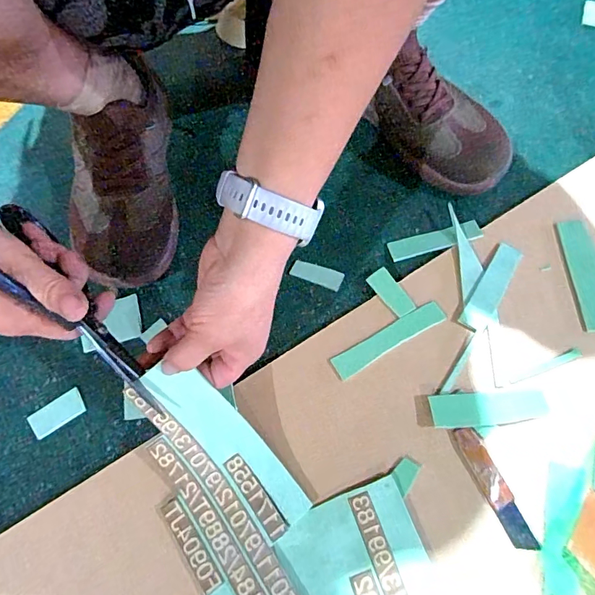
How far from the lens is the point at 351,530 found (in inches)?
12.47

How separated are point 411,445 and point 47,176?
0.459 m

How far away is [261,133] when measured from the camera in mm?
252

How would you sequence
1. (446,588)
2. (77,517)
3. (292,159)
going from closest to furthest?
(292,159) → (446,588) → (77,517)

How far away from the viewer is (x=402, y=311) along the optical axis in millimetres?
383

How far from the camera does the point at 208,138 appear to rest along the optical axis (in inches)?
18.58

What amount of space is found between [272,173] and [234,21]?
0.382 meters

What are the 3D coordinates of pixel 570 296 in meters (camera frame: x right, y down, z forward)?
(0.244, -0.001, 0.385)

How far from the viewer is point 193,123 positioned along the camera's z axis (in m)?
0.472

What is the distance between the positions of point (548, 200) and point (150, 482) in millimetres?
444

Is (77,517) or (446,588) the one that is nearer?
(446,588)

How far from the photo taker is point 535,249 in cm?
40.4

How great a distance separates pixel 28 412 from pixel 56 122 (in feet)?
1.080

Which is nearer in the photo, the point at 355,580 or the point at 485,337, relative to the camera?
the point at 355,580

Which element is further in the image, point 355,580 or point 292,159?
point 355,580

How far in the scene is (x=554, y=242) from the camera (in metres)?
0.407

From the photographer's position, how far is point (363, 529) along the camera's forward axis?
1.035 ft

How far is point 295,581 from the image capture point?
0.993 ft

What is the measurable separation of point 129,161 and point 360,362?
280mm

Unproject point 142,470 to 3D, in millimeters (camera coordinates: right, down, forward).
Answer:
(-123, 137, 341)

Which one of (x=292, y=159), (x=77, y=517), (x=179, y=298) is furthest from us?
(x=179, y=298)

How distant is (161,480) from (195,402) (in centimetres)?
7.6

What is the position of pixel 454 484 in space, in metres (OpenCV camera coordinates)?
(0.120, 0.143, 0.328)
